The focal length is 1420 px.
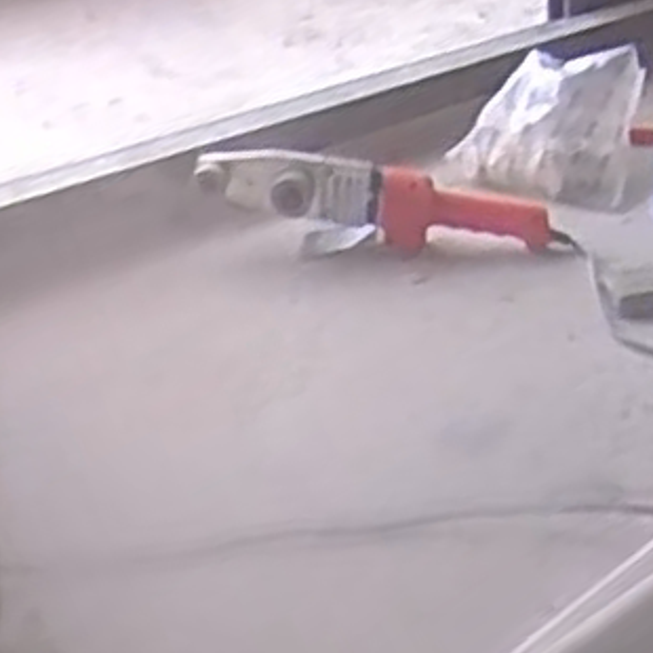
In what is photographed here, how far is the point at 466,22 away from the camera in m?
2.237

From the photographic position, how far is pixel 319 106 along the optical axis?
161.3cm

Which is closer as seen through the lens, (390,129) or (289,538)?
(289,538)

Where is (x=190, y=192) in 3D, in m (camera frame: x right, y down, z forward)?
(-0.131, -0.131, 1.394)

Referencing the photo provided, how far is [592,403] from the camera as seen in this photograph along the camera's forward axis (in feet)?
3.707

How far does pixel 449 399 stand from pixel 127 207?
413 mm

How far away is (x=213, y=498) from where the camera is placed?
1113mm

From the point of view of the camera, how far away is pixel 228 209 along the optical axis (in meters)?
1.381

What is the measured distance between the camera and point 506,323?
1.241m

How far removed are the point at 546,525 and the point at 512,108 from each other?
660mm

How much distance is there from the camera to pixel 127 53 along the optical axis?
87.02 inches

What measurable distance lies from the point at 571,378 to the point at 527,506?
0.202 m

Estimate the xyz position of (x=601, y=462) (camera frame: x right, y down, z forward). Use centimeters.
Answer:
(20.5, 10.1, 104.8)

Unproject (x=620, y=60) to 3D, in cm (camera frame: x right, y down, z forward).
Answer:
(32.1, -29.2, 152.2)

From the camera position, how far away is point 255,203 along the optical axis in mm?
1362

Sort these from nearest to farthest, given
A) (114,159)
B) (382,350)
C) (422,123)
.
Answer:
1. (382,350)
2. (114,159)
3. (422,123)

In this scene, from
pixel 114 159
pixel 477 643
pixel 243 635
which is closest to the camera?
pixel 477 643

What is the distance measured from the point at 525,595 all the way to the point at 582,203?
2.200ft

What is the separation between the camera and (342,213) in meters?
1.352

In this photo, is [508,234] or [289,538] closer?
[289,538]

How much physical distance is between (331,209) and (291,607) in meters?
0.472

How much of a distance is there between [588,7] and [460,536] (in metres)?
1.064

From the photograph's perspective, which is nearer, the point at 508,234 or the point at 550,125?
the point at 508,234
